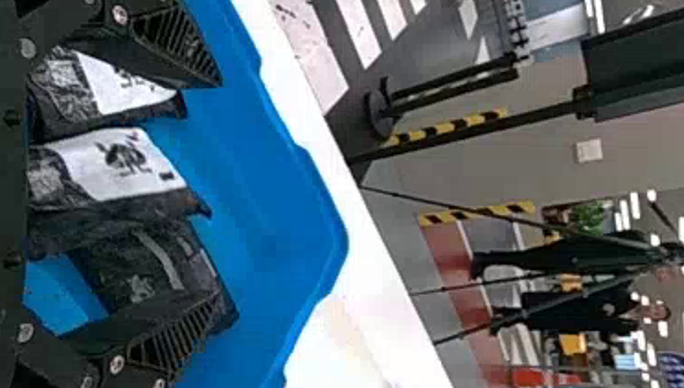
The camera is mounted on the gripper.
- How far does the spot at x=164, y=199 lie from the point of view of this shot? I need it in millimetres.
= 270
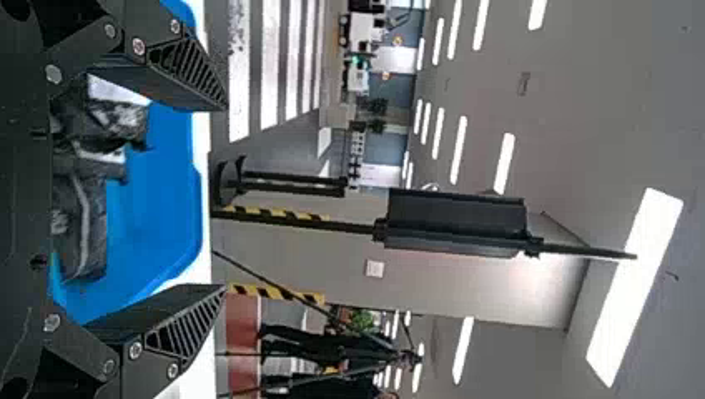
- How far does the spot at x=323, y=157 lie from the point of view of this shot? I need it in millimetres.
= 7859
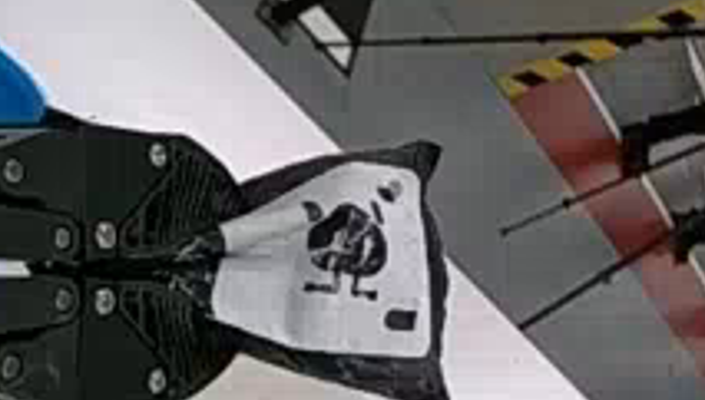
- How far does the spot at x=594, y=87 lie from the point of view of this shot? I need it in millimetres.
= 3555
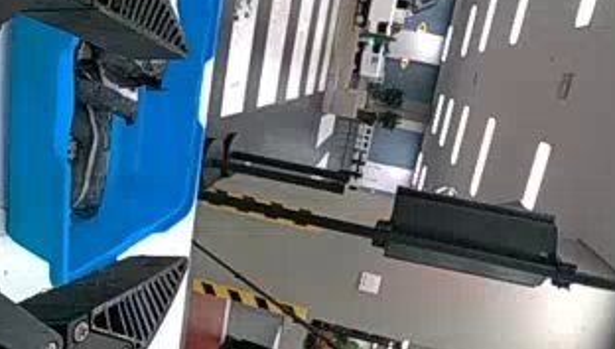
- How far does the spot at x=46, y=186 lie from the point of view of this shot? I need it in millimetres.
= 340
